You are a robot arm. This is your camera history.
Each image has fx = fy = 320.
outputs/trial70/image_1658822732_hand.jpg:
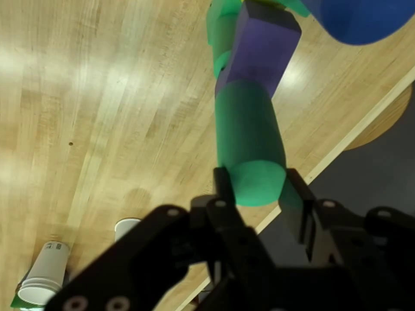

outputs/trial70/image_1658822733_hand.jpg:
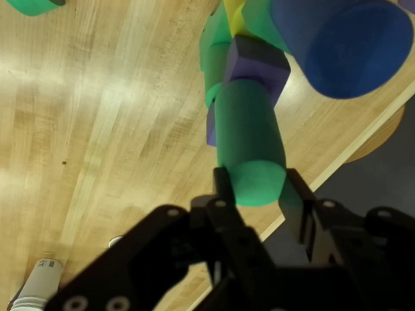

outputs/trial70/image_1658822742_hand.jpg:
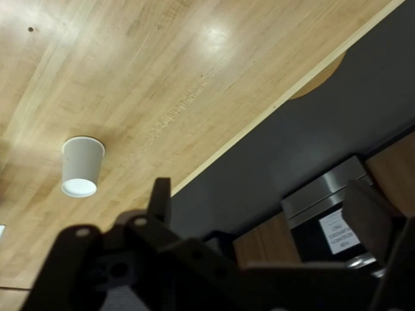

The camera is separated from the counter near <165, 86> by fifty-three centimetres.
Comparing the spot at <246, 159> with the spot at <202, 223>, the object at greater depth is the spot at <202, 223>.
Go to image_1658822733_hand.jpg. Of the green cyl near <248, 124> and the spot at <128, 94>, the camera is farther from the spot at <128, 94>.
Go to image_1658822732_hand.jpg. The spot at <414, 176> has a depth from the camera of one hundred ninety-seven centimetres.
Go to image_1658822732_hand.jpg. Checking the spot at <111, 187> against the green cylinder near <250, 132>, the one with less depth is the green cylinder near <250, 132>.
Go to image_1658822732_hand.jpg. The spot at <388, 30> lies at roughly thirteen centimetres from the camera.
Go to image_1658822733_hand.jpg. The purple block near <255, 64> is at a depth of twenty centimetres.
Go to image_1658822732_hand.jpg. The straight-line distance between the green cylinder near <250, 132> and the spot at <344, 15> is seven centimetres.
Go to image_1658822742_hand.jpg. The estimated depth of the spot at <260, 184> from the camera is two hundred forty-eight centimetres.
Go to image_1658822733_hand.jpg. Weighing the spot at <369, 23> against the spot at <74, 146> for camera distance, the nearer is the spot at <369, 23>.
